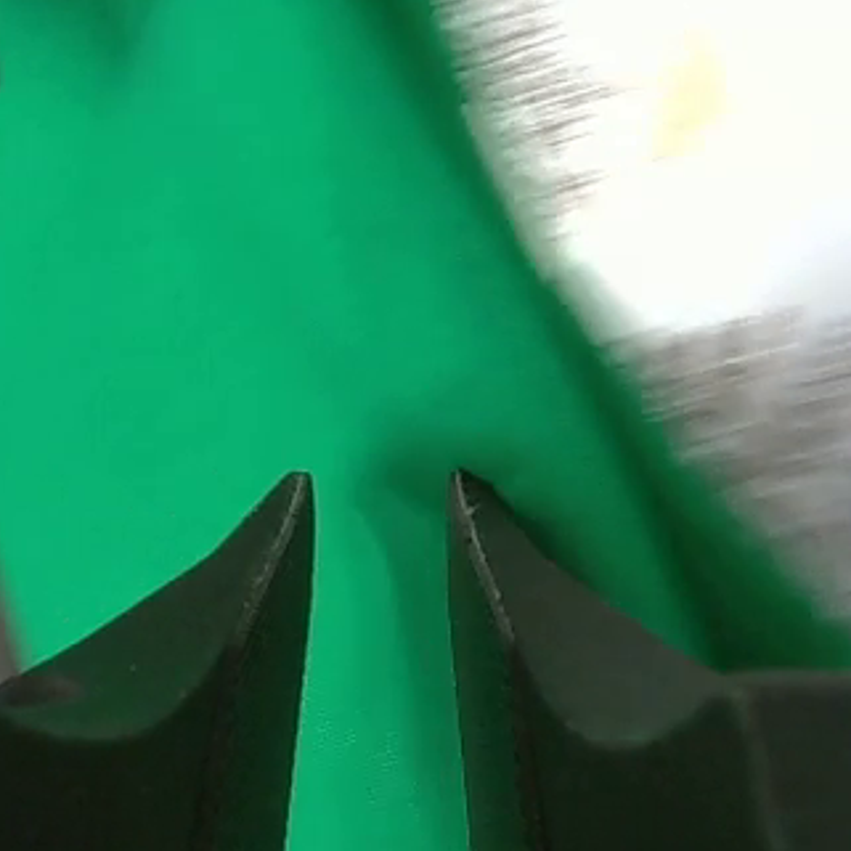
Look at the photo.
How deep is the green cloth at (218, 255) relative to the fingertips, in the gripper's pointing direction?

Around 61 millimeters to go.

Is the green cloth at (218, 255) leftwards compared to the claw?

Yes.

